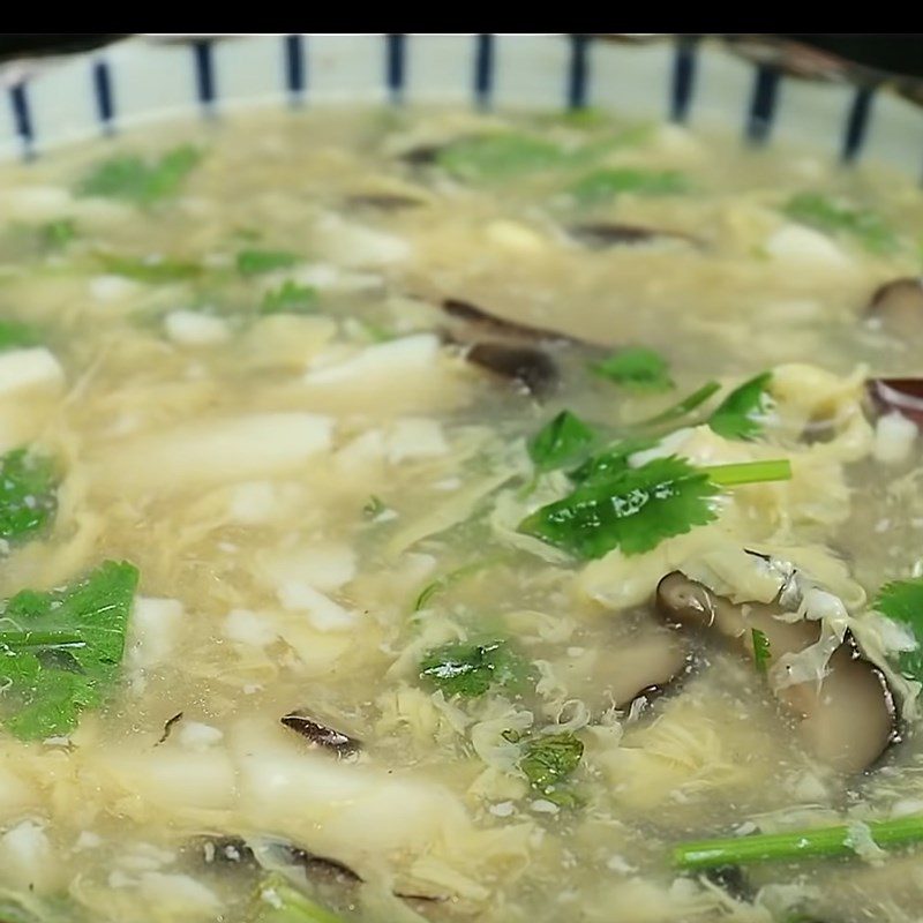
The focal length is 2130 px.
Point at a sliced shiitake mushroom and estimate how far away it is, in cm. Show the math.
Position in the image: (820, 707)
Endpoints: (668, 573), (892, 742)
Apparent size = √((892 - 668)² + (742 - 573)²) = 281 px
True size ≈ 3.8 cm
Depth = focal length · true size / apparent size = 2130 · 3.8 / 281 = 28.8 cm
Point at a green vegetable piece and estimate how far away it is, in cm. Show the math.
Position in the image: (642, 504)
Endpoints: (519, 530), (789, 465)
Apparent size = √((789 - 519)² + (530 - 465)²) = 278 px
True size ≈ 4.1 cm
Depth = focal length · true size / apparent size = 2130 · 4.1 / 278 = 31.4 cm
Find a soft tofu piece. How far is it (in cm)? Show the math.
Position in the image: (216, 451)
Endpoints: (96, 472), (331, 433)
Apparent size = √((331 - 96)² + (472 - 433)²) = 238 px
True size ≈ 3.7 cm
Depth = focal length · true size / apparent size = 2130 · 3.7 / 238 = 33.1 cm
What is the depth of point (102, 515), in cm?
32.0
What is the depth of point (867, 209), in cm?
41.1
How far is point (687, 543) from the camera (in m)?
0.308
